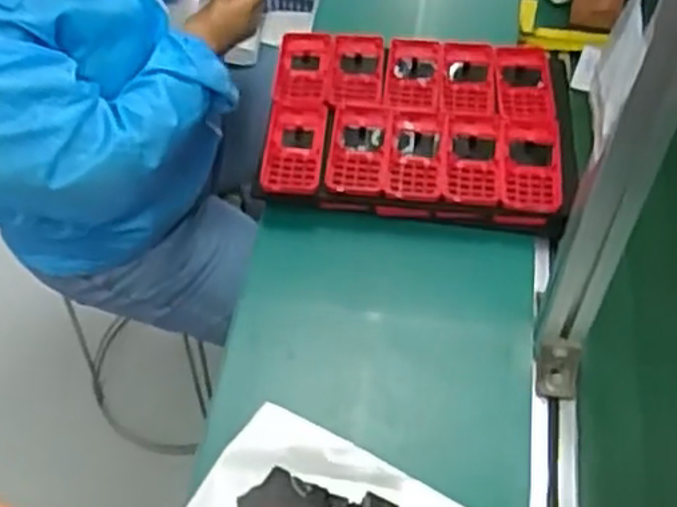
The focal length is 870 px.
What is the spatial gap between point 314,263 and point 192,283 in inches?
11.85

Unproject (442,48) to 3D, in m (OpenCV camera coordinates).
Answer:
(0.130, -0.256, 1.080)

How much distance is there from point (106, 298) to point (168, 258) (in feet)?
0.33

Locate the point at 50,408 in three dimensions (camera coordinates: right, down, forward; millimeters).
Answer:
(-544, 293, 1641)

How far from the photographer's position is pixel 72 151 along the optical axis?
918mm

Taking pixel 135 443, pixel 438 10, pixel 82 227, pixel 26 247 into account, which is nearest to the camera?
pixel 82 227

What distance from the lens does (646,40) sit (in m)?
0.53

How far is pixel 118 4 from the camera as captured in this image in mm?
977

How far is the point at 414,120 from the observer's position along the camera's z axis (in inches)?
39.58

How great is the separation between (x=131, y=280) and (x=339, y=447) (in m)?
0.50

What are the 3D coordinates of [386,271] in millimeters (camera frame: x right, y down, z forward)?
(51, 19, 926)

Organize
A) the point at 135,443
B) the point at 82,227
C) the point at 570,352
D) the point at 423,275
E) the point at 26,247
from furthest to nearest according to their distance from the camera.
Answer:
1. the point at 135,443
2. the point at 26,247
3. the point at 82,227
4. the point at 423,275
5. the point at 570,352

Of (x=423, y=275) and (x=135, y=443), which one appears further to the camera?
(x=135, y=443)

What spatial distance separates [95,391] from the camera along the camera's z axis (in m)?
1.64

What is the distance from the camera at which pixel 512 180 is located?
949 millimetres

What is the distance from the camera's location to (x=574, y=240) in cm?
72.9

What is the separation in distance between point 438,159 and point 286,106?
0.628ft

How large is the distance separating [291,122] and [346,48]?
0.512ft

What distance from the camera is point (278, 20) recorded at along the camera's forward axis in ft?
7.06

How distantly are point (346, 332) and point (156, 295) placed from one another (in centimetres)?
36.6

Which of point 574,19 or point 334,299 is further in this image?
point 574,19

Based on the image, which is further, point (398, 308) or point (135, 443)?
point (135, 443)

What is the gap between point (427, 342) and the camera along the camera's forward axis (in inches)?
34.58
